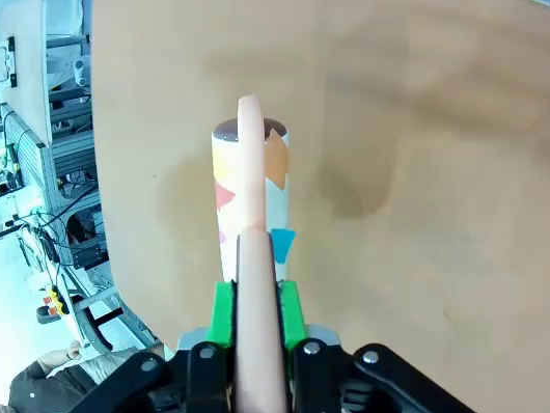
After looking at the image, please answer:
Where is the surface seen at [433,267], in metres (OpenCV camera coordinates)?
(0.112, 0.042, 0.248)

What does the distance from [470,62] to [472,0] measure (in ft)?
0.126

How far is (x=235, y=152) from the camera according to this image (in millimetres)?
174

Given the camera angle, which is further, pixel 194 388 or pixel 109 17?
pixel 109 17

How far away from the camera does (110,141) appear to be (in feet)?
1.709

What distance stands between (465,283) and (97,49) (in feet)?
1.778

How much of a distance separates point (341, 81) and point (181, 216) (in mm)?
270

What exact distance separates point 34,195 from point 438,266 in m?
1.621

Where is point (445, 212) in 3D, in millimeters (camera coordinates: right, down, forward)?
(112, 3, 231)

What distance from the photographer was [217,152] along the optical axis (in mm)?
184

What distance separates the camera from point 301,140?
29.3 centimetres

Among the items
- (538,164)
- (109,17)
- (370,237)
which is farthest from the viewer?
(109,17)

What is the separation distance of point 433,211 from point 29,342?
314.1cm

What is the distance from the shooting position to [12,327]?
237.3 cm

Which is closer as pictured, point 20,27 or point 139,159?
point 139,159

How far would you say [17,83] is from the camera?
145.3 centimetres

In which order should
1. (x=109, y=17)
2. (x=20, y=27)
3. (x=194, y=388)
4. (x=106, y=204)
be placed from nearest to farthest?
(x=194, y=388) < (x=109, y=17) < (x=106, y=204) < (x=20, y=27)

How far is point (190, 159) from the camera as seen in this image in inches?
15.65

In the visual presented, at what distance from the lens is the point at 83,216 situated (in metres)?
1.759

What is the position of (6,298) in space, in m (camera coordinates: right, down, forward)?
(-2.177, 0.727, 2.450)

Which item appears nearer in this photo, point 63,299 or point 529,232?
point 529,232

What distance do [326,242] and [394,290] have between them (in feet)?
0.225

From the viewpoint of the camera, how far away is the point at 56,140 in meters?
1.336
